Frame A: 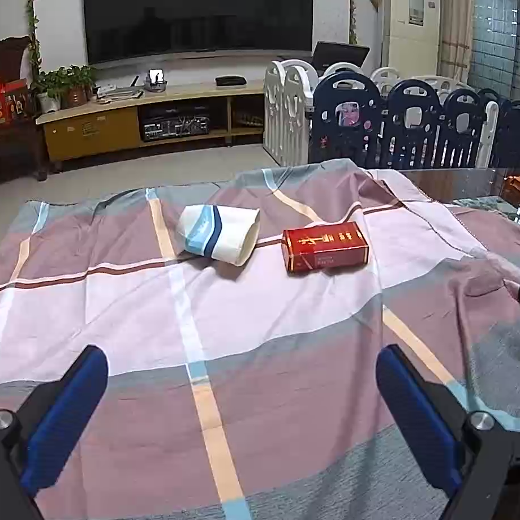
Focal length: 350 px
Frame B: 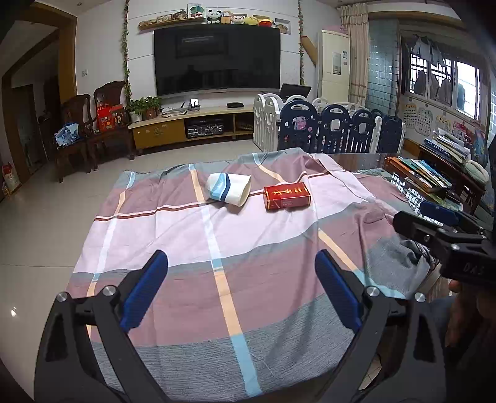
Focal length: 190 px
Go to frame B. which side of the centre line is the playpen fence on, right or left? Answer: Right
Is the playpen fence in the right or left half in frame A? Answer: Right
